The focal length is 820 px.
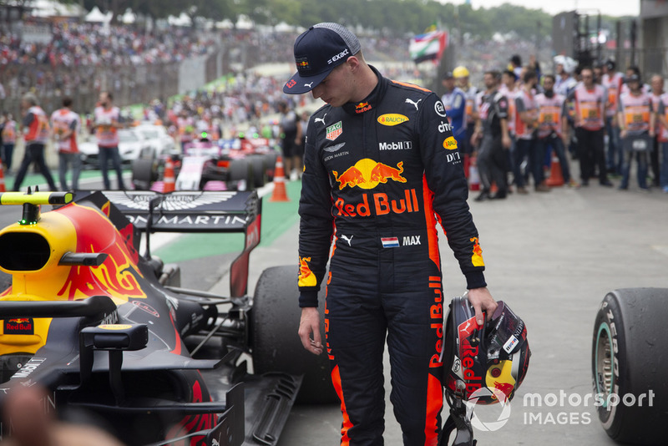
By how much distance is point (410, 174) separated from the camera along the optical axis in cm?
305

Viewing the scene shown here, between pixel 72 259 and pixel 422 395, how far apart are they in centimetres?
160

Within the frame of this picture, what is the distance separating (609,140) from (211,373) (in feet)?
43.7

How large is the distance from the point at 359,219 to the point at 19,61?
39.9m

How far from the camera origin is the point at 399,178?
304 centimetres

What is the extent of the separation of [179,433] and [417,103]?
5.09 ft

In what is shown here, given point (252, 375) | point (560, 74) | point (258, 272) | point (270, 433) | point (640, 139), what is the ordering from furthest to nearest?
point (560, 74), point (640, 139), point (258, 272), point (252, 375), point (270, 433)

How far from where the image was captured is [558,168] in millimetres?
14820

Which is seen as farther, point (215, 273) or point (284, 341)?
point (215, 273)

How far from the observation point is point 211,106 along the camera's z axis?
5744 cm

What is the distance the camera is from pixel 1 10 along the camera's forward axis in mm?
47938

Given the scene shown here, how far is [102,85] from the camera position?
158 ft

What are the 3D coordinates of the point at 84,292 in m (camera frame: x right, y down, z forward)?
(-1.11, 0.31, 3.62)

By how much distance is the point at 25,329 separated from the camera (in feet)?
11.0

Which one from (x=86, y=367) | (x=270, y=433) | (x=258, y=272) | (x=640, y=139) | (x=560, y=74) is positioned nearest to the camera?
(x=86, y=367)

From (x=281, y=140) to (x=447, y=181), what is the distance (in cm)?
1726

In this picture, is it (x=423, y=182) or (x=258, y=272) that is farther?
(x=258, y=272)

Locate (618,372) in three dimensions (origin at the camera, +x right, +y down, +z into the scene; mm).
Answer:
(1312, 688, 3770)

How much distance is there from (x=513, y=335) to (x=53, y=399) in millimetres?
1708

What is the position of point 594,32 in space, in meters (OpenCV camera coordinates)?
(8.26, -6.03, 25.94)

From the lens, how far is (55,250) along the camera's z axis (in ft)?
11.5

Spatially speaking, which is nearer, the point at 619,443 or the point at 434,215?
the point at 434,215

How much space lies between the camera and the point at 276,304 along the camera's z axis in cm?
455
